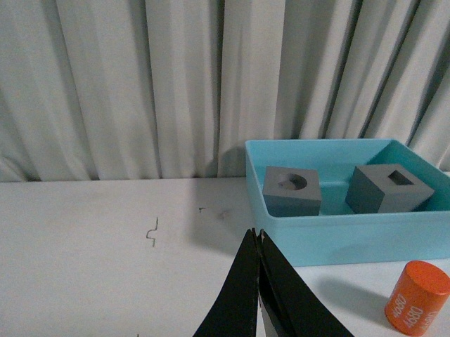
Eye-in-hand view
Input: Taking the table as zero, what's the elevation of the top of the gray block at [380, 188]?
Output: Its top is 8.3 centimetres up.
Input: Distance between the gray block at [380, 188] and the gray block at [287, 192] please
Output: I get 15.0 centimetres.
